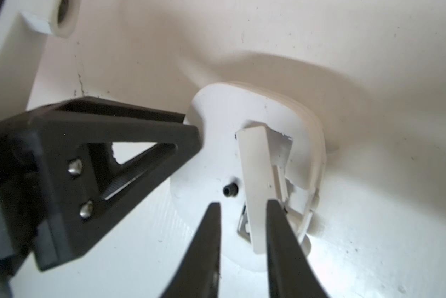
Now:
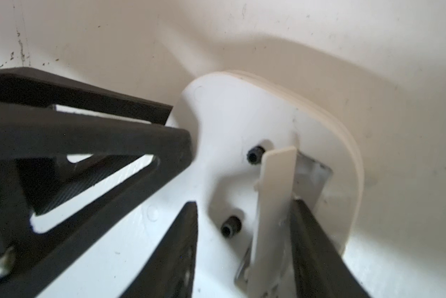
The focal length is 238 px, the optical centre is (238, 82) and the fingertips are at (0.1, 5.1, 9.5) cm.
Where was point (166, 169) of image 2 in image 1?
[183, 153]
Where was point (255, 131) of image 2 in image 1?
[241, 120]
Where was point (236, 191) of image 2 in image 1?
[232, 165]
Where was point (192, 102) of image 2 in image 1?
[198, 107]
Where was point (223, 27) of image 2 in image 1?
[226, 51]
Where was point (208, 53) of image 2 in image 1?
[213, 72]
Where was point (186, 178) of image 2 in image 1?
[198, 161]
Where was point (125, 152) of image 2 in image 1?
[154, 142]
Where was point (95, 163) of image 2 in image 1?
[136, 160]
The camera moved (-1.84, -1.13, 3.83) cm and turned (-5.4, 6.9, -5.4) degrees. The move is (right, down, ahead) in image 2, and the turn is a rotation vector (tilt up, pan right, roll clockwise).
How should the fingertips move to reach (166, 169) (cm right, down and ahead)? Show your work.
Same point in image 1: (183, 153)
Lens distortion: small
With the camera's turn undone = (183, 153) rotated by (5.4, -6.9, 5.4) degrees = (148, 124)
Parallax in y = 124 − 169 = -45 px
Pixels from centre = 124 − 82 = 42 px
Depth = (focal length × move down − pixels from centre × move ahead) / parallax = (238 × (-1.13) − 42 × 3.83) / (-45) = (-268.94 − 160.86) / (-45) = -429.8 / (-45) = 9.6 cm
Right of the camera ≈ -2.9 cm
Down from the camera ≈ 3.3 cm
From the fingertips = (right, down, depth) − fingertips = (-2.9, 3.3, 9.6) − (0.1, 5.1, 9.5) = (-3.0, -1.8, 0.1) cm
Between the fingers? maybe
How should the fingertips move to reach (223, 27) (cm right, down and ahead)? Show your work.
Same point in image 1: (226, 51)
Lens distortion: small
With the camera's turn undone = (226, 51) rotated by (5.4, -6.9, 5.4) degrees = (201, 25)
Parallax in x = 201 − 223 = -22 px
Pixels from centre = 201 − 238 = -37 px
Depth = (focal length × move right − pixels from centre × move ahead) / parallax = (238 × (-1.84) − (-37) × 3.83) / (-22) = (-437.92 − (-141.71)) / (-22) = -296.21 / (-22) = 13.5 cm
Right of the camera ≈ -0.9 cm
Down from the camera ≈ -2.9 cm
From the fingertips = (right, down, depth) − fingertips = (-0.9, -2.9, 13.5) − (0.1, 5.1, 9.5) = (-1.0, -8.0, 4.0) cm
Between the fingers? no
